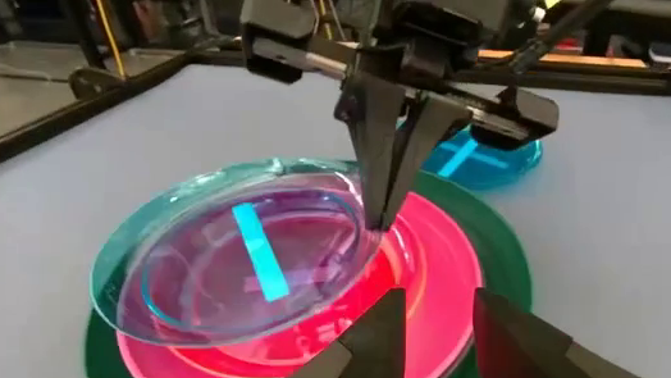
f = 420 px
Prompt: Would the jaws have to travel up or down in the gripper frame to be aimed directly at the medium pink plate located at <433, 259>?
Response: down

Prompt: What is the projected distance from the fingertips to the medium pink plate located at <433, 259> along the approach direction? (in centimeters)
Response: 12.4

